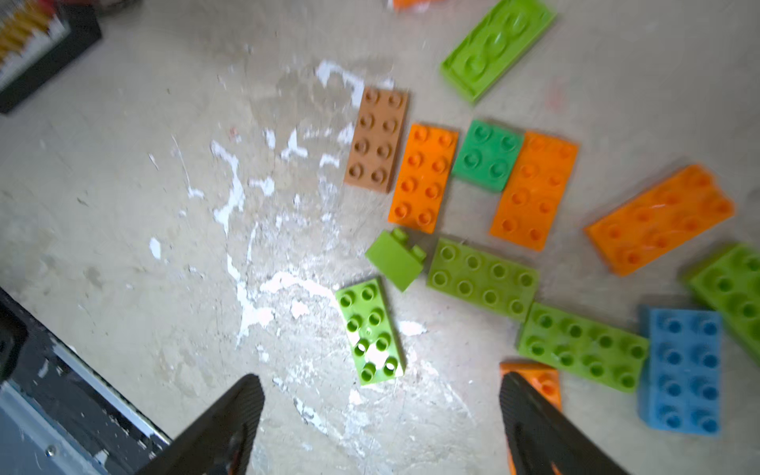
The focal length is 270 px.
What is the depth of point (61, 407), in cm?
25.2
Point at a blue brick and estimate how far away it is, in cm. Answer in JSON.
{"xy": [679, 386], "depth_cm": 14.7}
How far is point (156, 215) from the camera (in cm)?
23.2
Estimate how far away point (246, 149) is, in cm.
21.4
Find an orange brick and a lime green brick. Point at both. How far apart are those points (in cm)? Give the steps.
Orange brick: pixel (674, 211), depth ≈ 14.7 cm
Lime green brick: pixel (603, 353), depth ≈ 15.5 cm
Difference in the image plane ≈ 8.3 cm
Depth difference = 15.5 - 14.7 = 0.8 cm
Straight-line distance = √(difference in the image plane² + depth difference²) = √(8.3² + 0.8²) = 8.3 cm
